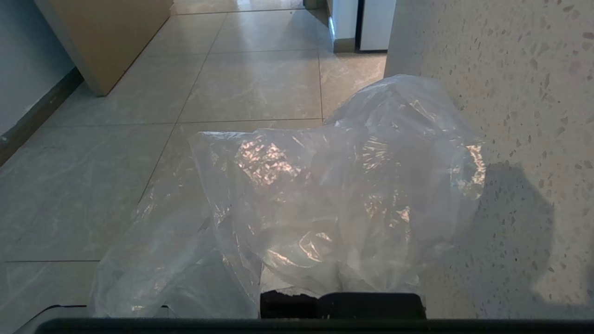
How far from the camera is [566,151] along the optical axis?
4.98 inches

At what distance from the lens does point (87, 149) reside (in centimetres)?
116.0

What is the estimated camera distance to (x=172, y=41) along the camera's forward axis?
1.809m

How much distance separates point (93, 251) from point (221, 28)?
1537mm

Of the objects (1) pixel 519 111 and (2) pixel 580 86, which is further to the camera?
(1) pixel 519 111

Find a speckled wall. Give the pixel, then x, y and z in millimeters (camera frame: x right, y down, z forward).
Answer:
[510,115], at (110, -27, 154)

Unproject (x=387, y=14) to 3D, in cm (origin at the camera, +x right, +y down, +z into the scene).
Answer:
(42.5, -73.1, 141.1)

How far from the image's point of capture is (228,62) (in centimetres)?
159.0

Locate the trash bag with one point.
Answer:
(334, 199)

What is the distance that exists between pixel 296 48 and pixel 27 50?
1210 millimetres

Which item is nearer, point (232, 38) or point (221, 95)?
point (221, 95)

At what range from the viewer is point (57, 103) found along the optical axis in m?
1.367

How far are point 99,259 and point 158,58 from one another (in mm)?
1218

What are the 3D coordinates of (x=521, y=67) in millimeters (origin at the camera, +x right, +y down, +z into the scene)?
(107, -48, 142)

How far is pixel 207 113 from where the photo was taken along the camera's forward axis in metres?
1.286

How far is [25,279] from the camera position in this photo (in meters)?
0.804

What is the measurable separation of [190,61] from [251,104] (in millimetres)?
568

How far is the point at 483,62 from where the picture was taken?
172mm

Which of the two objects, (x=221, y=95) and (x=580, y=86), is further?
(x=221, y=95)
